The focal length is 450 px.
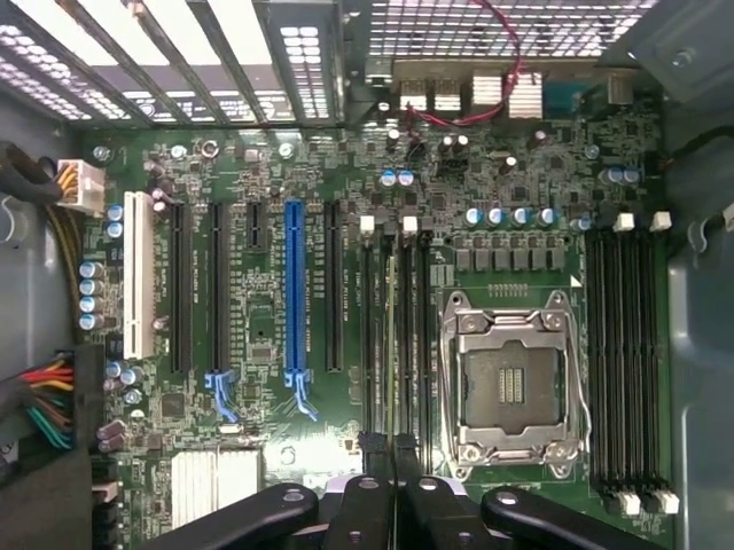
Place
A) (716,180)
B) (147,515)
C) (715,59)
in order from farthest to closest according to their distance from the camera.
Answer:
(147,515) → (716,180) → (715,59)

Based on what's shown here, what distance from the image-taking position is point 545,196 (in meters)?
0.250

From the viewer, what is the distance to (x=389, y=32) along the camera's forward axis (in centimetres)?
19.1

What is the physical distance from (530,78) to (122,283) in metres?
0.237

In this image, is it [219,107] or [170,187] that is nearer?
[219,107]

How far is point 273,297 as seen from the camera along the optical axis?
0.803 feet

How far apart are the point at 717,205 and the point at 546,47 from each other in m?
0.114

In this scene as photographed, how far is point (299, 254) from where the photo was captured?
23.7 centimetres

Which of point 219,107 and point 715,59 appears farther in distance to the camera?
point 219,107

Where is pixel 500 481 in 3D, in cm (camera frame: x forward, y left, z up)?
(24.5, -7.3, -11.0)

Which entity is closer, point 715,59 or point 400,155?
point 715,59

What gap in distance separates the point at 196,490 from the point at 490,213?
212mm

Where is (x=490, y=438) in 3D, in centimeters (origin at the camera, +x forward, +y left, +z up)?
(24.0, -6.6, -8.4)

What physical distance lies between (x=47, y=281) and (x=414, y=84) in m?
0.211

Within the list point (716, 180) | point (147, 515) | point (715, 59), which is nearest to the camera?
point (715, 59)

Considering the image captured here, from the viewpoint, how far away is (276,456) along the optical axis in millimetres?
242

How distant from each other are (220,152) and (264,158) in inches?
0.95

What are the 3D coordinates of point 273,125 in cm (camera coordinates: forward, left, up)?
(24.6, 5.0, 8.5)

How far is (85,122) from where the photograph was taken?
0.771ft

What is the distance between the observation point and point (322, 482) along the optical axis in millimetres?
242

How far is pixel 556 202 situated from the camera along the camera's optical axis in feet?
0.820

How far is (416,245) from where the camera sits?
244mm

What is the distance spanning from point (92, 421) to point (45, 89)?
0.159 metres
